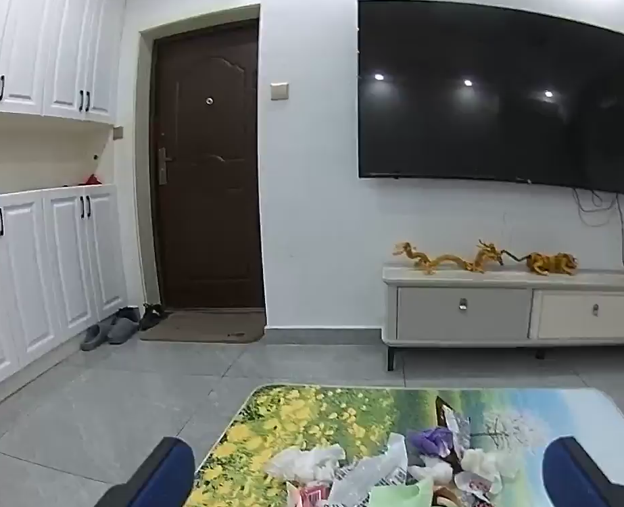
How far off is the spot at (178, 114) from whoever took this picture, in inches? 105.5 in
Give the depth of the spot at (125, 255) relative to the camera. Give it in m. 2.657 m
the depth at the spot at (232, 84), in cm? 258.1 cm
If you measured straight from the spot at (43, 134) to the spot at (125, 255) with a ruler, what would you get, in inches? 40.1 in
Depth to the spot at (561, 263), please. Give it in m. 1.657 m
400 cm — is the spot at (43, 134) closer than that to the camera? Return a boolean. true
